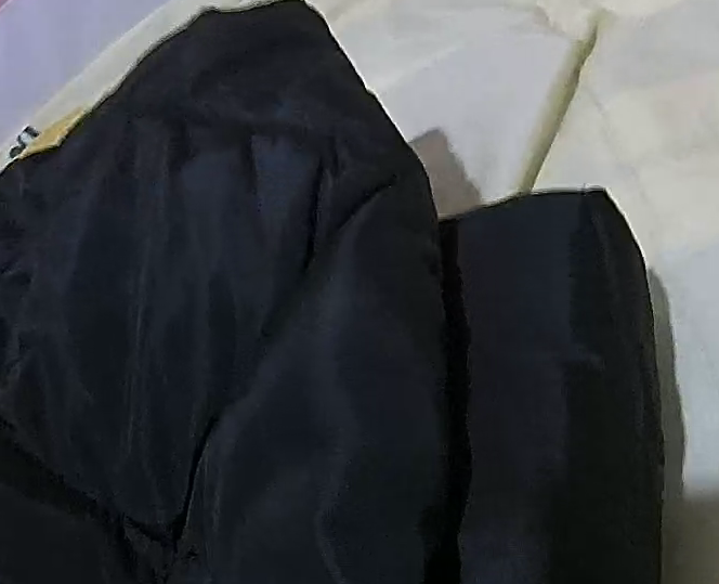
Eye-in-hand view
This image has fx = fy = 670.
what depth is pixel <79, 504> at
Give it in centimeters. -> Roughly 11.6 cm.
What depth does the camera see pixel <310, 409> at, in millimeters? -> Around 92 mm.
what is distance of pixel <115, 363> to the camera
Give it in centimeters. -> I'd estimate 12.2 cm.
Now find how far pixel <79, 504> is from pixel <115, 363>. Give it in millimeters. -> Estimated: 28 mm.
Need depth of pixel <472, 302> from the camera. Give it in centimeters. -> I'd say 11.0 cm.
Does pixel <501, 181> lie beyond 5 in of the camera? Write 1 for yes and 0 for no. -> 1
